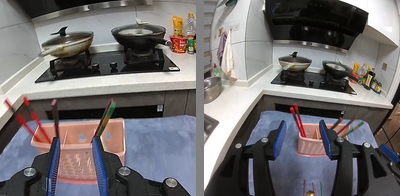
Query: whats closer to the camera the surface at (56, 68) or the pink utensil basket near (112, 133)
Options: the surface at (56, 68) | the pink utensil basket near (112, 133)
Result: the pink utensil basket near (112, 133)
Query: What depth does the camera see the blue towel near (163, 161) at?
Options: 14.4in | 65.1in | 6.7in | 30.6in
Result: 14.4in
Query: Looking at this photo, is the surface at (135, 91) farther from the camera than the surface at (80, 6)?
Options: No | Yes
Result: No
